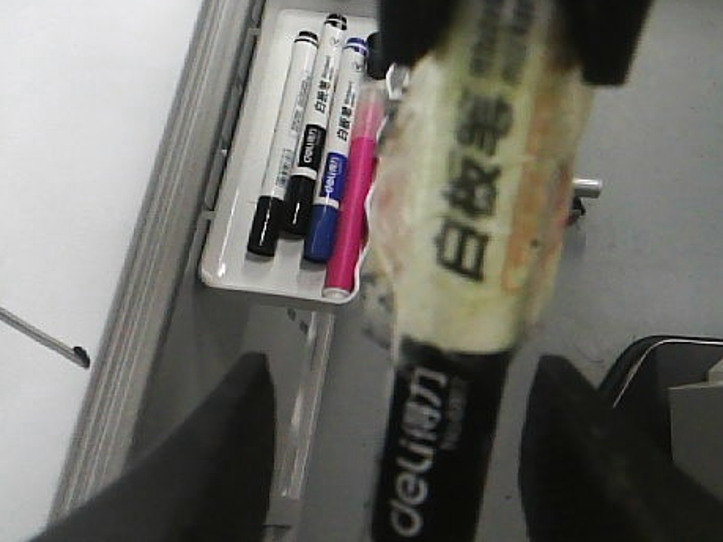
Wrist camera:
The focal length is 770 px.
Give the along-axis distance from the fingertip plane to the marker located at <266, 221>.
301mm

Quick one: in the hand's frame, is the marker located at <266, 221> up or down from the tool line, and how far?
96mm down

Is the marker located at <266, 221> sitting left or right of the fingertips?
left

